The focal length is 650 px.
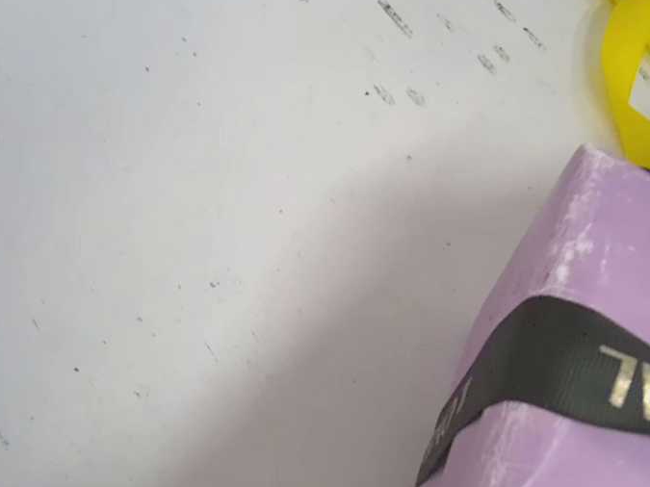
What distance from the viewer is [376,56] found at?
287 millimetres

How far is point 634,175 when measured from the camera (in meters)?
0.158

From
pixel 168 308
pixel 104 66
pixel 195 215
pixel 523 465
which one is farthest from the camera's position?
pixel 104 66

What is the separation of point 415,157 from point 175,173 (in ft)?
0.303

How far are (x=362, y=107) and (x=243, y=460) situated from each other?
145 mm

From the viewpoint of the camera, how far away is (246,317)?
20.8 cm

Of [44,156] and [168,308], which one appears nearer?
[168,308]

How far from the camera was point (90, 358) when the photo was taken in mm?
190

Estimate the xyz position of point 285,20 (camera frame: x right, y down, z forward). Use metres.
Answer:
(-0.015, -0.085, 0.288)

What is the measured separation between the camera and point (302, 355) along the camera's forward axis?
8.03 inches

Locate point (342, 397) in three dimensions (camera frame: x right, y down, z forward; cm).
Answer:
(0.6, 4.6, 19.9)

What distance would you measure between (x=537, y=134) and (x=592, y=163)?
0.127 m

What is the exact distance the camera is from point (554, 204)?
0.161 metres

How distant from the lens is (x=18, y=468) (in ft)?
0.554

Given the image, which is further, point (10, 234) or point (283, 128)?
point (283, 128)

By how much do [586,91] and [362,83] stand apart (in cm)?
10.5

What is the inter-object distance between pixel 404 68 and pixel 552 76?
7.0cm

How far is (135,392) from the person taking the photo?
187mm

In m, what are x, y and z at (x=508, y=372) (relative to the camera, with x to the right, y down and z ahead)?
(0.038, 0.025, 0.128)

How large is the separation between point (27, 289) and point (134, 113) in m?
0.076

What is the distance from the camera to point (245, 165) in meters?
0.242

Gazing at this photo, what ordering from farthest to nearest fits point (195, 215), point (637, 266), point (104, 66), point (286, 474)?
point (104, 66), point (195, 215), point (286, 474), point (637, 266)
